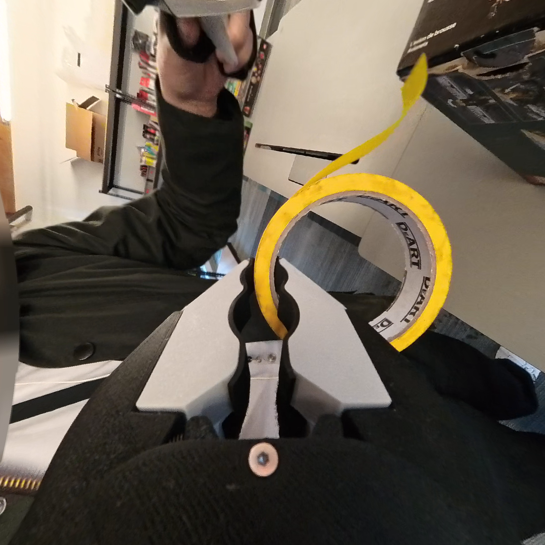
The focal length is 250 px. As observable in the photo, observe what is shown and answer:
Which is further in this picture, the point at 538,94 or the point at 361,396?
the point at 538,94

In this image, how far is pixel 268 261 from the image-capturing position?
0.401ft

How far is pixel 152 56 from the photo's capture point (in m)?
3.244

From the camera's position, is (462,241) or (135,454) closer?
(135,454)

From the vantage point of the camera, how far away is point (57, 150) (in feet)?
11.696

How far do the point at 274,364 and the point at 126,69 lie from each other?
4.669 m

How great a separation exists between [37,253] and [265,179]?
3.367 feet

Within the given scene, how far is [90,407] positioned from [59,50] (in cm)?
486.7

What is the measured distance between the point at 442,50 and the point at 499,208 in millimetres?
280

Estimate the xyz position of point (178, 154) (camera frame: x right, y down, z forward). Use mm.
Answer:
(-106, -131, 288)

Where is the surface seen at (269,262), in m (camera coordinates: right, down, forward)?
(-0.001, -0.004, 0.122)

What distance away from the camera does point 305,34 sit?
1082mm

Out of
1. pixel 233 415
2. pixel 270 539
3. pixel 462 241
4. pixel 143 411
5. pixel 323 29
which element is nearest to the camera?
pixel 270 539

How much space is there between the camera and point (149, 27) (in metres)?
3.374

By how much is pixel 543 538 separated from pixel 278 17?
16.699 ft

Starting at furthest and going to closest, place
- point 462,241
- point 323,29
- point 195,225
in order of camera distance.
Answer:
point 323,29, point 462,241, point 195,225

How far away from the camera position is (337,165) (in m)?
0.150

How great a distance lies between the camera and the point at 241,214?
3.675 metres

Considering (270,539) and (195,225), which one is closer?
(270,539)

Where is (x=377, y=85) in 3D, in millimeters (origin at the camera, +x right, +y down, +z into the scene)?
(261, -462, 661)

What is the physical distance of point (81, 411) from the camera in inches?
2.38

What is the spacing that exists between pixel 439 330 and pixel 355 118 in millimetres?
933

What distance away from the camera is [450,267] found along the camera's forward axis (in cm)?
12.7
